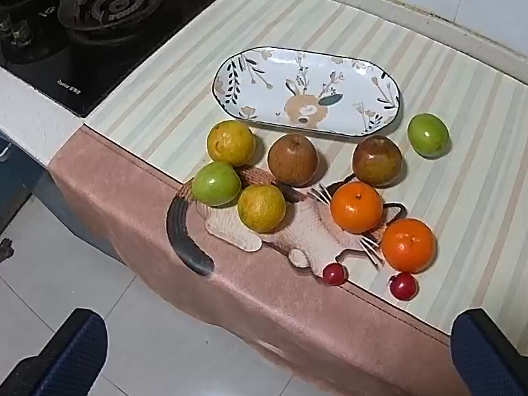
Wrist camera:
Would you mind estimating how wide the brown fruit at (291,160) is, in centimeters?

6.3 centimeters.

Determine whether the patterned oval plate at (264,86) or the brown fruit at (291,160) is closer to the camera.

The brown fruit.

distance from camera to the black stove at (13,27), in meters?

0.717 meters.

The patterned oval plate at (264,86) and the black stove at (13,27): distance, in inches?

22.7 inches.

